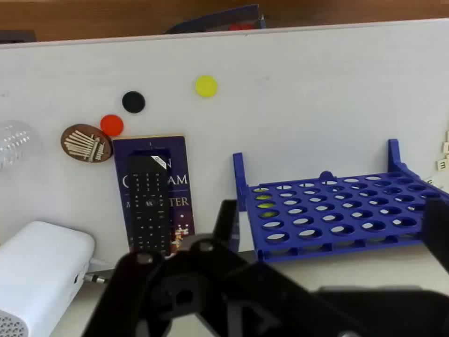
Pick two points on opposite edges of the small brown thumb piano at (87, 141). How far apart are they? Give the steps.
Physical size ~ 5.5 cm
Edge pixels: (83, 161), (91, 125)
Size in the image = sqrt((91 - 83)**2 + (161 - 125)**2) = 37 px
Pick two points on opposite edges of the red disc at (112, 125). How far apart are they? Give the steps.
Physical size ~ 3.4 cm
Edge pixels: (99, 125), (123, 125)
Size in the image = 123 - 99 = 24 px
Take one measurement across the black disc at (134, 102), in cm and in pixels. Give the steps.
Physical size ~ 3.4 cm
Edge pixels: (121, 102), (145, 102)
Size in the image = 145 - 121 = 24 px
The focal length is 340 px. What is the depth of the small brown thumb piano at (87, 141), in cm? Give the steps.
Distance from the camera = focal length * physical size / size in the image = 340 * 5.5 / 37 = 50.5 cm
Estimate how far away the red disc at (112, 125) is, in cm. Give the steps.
Distance from the camera = focal length * physical size / size in the image = 340 * 3.4 / 24 = 48.2 cm
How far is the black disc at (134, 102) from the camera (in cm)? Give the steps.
Distance from the camera = focal length * physical size / size in the image = 340 * 3.4 / 24 = 48.2 cm
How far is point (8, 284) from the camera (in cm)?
38.8
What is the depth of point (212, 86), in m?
0.53
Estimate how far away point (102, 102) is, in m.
0.51
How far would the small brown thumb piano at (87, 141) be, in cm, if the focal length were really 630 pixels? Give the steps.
Distance from the camera = focal length * physical size / size in the image = 630 * 5.5 / 37 = 93.6 cm
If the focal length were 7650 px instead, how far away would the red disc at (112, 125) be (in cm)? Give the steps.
Distance from the camera = focal length * physical size / size in the image = 7650 * 3.4 / 24 = 1083.8 cm
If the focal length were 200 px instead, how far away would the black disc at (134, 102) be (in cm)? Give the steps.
Distance from the camera = focal length * physical size / size in the image = 200 * 3.4 / 24 = 28.3 cm
